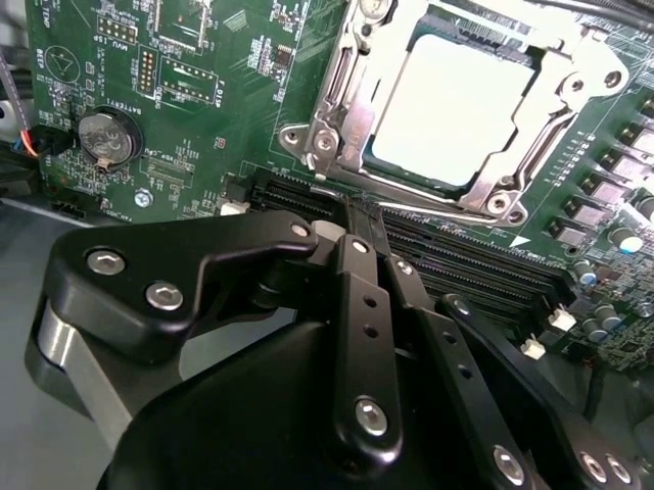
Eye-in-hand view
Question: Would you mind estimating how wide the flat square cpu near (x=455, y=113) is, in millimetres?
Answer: Maybe 43 millimetres.

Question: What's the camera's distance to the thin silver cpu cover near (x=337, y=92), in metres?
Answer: About 0.134 metres.

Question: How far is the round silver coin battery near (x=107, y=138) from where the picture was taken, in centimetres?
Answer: The depth is 15.0 centimetres.

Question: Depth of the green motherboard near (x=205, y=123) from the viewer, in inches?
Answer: The camera is 5.9 inches from the green motherboard near (x=205, y=123).

